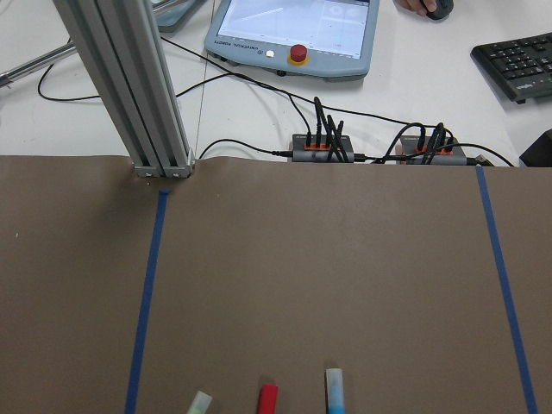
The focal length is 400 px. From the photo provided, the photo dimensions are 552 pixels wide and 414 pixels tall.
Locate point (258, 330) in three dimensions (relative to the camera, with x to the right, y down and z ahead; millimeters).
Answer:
(-19, 132, 420)

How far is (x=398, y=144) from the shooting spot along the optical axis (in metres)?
0.653

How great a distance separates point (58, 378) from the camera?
39.5 cm

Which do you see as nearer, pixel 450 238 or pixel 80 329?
pixel 80 329

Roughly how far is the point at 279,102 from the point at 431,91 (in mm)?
274

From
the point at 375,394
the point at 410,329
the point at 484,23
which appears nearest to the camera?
the point at 375,394

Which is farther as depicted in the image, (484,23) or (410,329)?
(484,23)

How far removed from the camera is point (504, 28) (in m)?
0.794

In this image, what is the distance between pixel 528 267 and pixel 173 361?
408 mm

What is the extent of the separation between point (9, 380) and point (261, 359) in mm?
251

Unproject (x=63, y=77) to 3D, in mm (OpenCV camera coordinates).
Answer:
(-380, -229, 708)

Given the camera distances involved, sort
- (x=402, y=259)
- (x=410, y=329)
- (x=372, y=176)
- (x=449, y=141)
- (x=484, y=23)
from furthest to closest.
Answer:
(x=484, y=23) > (x=449, y=141) > (x=372, y=176) > (x=402, y=259) > (x=410, y=329)

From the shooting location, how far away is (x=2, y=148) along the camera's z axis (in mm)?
635

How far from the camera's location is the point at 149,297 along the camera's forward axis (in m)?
0.432

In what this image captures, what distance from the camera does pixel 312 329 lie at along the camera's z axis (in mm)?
422

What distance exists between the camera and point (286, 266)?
452 millimetres

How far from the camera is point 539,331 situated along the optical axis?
1.400ft

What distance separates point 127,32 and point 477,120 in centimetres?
59.6

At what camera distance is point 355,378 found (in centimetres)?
40.2

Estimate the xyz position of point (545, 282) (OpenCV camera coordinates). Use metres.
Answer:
(0.307, 0.087, 0.451)

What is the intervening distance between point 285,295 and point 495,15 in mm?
755

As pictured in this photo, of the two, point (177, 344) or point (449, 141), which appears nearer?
point (177, 344)

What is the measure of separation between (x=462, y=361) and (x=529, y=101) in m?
0.525
